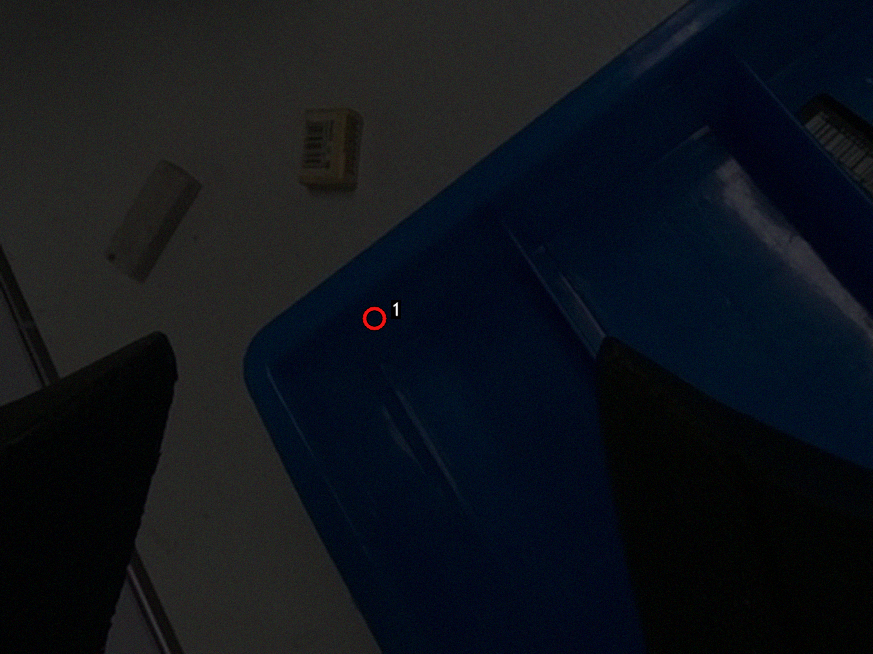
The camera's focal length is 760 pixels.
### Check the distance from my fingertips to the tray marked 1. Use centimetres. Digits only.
10.1

